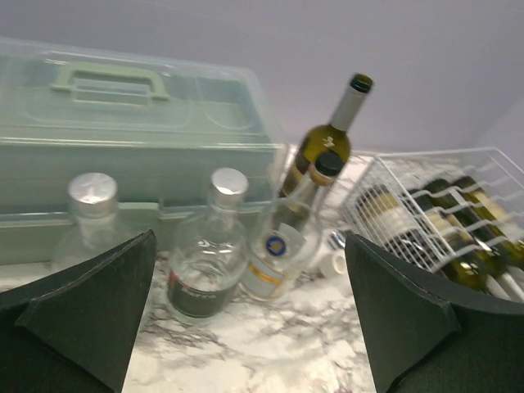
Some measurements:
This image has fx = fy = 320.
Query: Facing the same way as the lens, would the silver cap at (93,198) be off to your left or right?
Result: Left.
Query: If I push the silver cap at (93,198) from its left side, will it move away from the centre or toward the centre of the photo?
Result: Toward the centre.
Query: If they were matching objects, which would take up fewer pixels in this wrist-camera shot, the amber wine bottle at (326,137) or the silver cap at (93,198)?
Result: The amber wine bottle.
